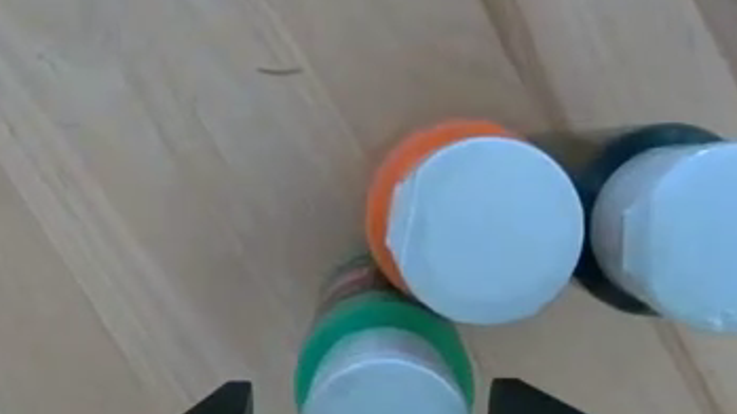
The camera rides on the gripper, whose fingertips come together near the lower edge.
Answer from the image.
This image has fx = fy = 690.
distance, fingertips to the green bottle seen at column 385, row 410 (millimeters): 12
